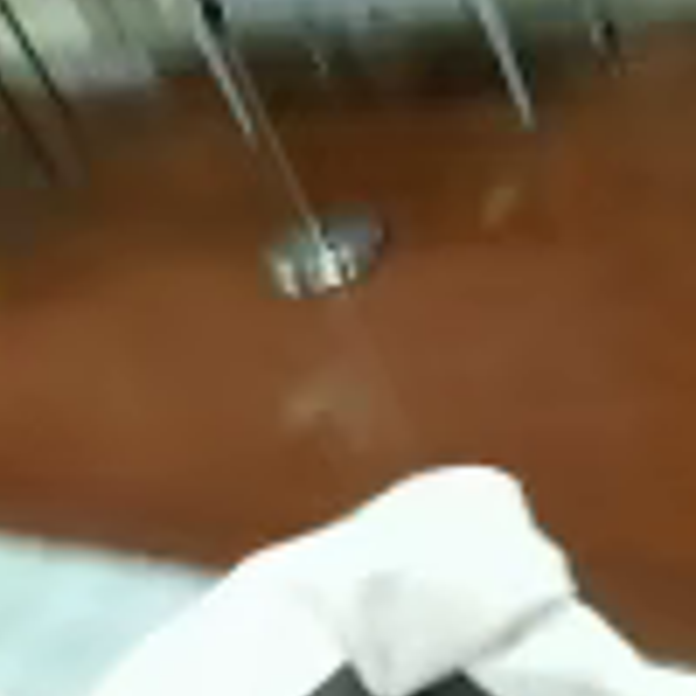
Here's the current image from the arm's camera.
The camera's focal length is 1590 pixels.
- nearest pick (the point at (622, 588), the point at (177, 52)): The point at (622, 588)
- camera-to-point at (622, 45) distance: 2.85 metres
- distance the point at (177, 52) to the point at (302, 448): 1.83 metres
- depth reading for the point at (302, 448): 2.20 metres
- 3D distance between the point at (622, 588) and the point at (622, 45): 1.39 metres
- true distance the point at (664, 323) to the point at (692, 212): 0.27 metres
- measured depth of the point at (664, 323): 2.11 metres
